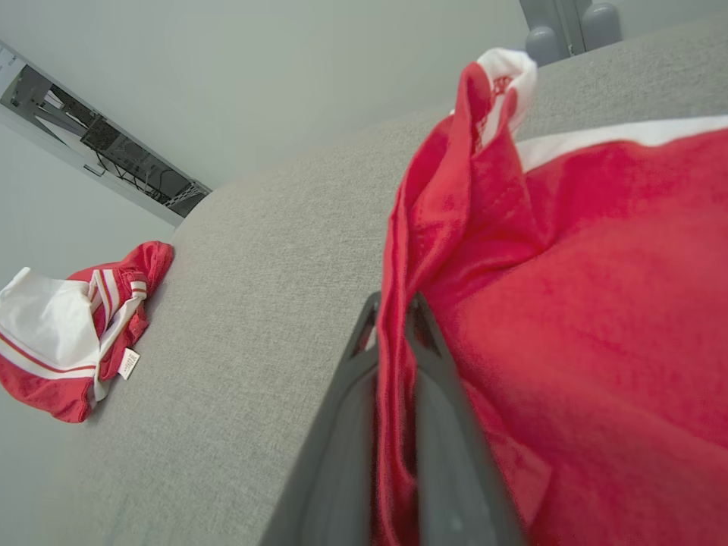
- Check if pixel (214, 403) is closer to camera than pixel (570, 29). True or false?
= true
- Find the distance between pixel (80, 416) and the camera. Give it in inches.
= 14.9
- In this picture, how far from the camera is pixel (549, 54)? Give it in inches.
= 18.8
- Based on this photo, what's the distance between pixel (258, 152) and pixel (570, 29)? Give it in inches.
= 26.6
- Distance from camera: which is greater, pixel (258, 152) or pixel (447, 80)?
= pixel (258, 152)
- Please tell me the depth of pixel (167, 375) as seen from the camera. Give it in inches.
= 12.9
